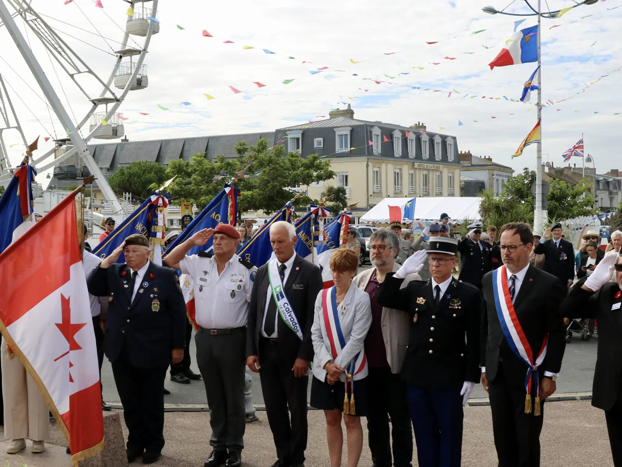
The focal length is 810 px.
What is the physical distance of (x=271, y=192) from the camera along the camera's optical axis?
137 feet

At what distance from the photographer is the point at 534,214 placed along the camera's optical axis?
29.9 m

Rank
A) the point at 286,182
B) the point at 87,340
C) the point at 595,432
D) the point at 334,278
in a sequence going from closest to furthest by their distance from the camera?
1. the point at 87,340
2. the point at 334,278
3. the point at 595,432
4. the point at 286,182

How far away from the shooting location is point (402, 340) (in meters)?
5.96

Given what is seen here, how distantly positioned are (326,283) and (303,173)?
34.2 m

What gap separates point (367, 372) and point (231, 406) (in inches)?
49.0

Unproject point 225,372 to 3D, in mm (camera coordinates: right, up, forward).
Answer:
(-696, -1123, 6574)

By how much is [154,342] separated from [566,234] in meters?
21.2

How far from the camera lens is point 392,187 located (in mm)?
64395

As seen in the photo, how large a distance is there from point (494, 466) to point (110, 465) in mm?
2990

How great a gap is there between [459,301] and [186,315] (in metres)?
2.45

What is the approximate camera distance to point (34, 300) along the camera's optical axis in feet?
16.4

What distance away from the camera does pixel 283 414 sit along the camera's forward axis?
6.35m

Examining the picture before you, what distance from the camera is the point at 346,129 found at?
6188 centimetres

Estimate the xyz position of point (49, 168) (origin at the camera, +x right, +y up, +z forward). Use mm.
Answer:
(-8086, 2019, 25073)

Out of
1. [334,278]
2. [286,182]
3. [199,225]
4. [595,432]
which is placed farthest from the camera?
[286,182]

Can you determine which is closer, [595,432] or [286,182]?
[595,432]

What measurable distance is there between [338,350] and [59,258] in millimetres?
2045

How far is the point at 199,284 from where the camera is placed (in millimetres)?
6661

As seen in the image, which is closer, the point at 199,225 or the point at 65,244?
the point at 65,244

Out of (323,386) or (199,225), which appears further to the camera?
(199,225)

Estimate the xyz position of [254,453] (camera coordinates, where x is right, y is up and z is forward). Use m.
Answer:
(-0.48, -1.87, 6.92)

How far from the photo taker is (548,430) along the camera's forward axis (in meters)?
7.47
